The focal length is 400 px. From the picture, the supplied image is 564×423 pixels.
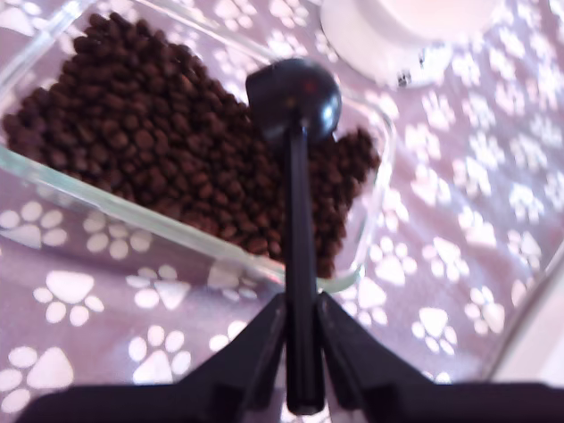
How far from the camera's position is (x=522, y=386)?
5.6cm

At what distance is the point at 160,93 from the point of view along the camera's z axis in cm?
22.1

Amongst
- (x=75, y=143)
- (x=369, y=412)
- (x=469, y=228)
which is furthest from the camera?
(x=469, y=228)

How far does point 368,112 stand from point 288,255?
212 millimetres

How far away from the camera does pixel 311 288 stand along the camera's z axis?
120 mm

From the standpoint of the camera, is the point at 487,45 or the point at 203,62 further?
the point at 487,45

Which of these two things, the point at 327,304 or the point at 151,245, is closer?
the point at 327,304

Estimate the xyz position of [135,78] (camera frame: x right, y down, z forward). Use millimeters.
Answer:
(-78, -71, 218)

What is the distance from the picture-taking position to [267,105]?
0.179 metres

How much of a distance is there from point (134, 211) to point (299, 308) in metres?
0.092

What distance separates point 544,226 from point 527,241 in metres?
0.025

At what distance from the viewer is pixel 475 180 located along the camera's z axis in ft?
1.027

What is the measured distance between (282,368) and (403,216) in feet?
0.636

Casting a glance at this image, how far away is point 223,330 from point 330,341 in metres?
0.128

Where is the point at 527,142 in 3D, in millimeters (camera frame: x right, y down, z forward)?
(212, -59, 347)

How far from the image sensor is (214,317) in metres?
0.213

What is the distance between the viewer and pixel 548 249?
306 mm

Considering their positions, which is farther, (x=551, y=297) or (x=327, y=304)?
(x=551, y=297)

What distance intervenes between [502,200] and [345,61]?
165 millimetres

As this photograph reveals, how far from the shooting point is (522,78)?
379mm

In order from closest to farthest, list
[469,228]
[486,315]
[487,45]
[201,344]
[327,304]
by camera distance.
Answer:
[327,304] → [201,344] → [486,315] → [469,228] → [487,45]

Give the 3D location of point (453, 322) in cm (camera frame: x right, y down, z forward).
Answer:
(11.2, 7.2, 26.1)

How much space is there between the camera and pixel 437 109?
33.4 cm
